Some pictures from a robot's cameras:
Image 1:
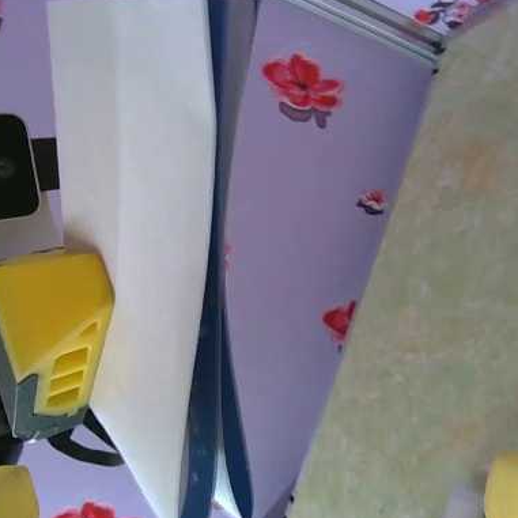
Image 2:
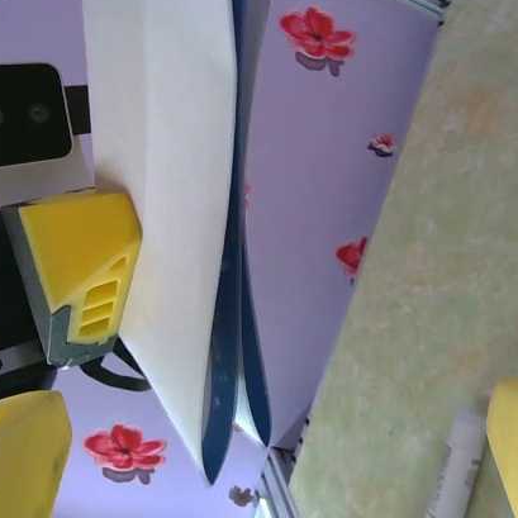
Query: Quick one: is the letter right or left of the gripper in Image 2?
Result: left
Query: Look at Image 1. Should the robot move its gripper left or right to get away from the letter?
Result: right
